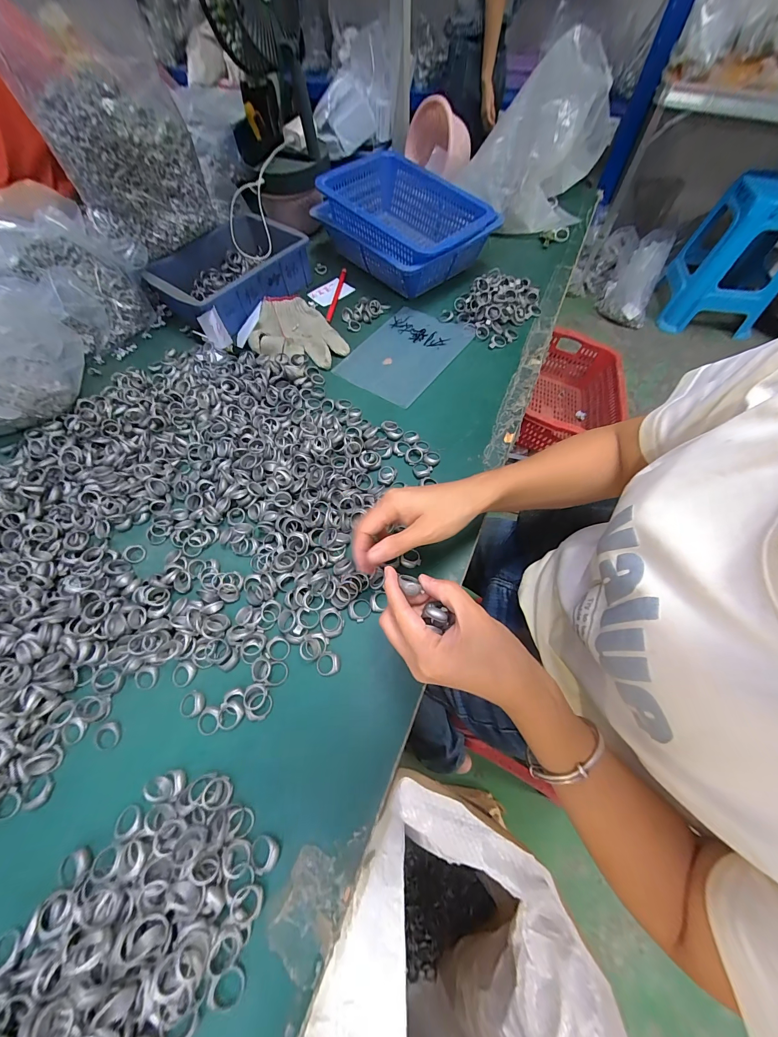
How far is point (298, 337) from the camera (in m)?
0.549
